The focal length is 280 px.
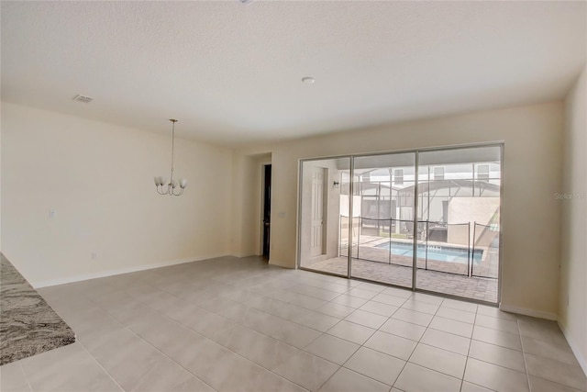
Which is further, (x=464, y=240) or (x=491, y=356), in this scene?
(x=464, y=240)

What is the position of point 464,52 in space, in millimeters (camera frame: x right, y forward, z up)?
(1508, 2451, 1262)

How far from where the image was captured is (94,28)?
2.23 meters

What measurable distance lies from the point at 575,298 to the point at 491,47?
2651 mm

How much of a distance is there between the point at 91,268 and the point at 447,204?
20.1 feet

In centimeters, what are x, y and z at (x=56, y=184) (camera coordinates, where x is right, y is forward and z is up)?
(-385, 451, 18)

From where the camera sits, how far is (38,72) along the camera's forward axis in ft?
9.85

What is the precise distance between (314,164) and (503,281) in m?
3.86

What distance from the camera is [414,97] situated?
11.5 feet

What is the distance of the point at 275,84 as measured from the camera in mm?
3182

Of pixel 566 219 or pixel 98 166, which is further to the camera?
pixel 98 166

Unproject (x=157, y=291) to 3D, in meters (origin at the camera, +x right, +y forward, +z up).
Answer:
(-2.10, 4.29, -1.47)

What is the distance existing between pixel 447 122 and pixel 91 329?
5360 mm

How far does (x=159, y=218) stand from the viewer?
19.1ft

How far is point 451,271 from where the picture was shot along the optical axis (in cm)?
462

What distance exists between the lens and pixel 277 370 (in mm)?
2361

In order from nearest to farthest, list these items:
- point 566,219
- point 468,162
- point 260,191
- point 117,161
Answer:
1. point 566,219
2. point 468,162
3. point 117,161
4. point 260,191

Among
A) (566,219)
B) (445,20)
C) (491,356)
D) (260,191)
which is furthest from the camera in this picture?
(260,191)

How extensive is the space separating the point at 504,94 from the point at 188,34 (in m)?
3.53

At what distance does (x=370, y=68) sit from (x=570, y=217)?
110 inches

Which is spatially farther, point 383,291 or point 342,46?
point 383,291

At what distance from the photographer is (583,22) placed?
2014 millimetres

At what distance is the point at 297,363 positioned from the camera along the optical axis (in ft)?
8.13
